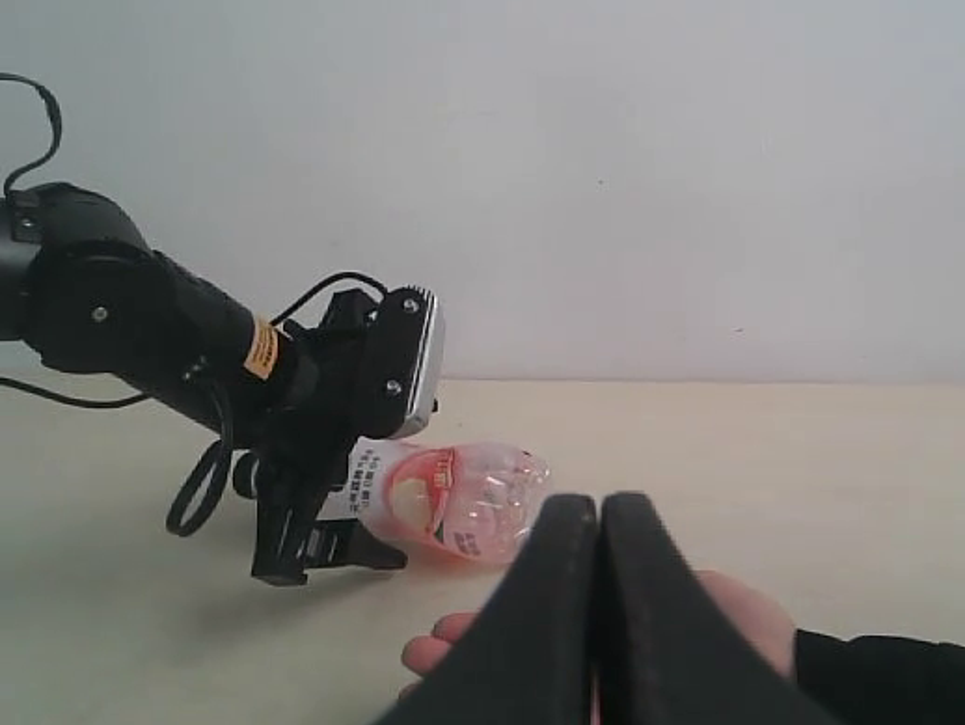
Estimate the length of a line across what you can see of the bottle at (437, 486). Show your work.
Physical size ≈ 5.3 cm
Opposite edges: (426, 543), (446, 448)
Size in the image = √((446 - 426)² + (543 - 448)²) = 97 px
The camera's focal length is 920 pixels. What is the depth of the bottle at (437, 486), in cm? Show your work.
Depth = focal length × physical size / size in the image = 920 × 5.3 / 97 = 50.3 cm
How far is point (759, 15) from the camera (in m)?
0.586
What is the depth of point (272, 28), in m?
0.680
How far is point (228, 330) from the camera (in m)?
0.410
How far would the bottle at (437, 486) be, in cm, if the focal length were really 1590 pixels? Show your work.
Depth = focal length × physical size / size in the image = 1590 × 5.3 / 97 = 86.9 cm
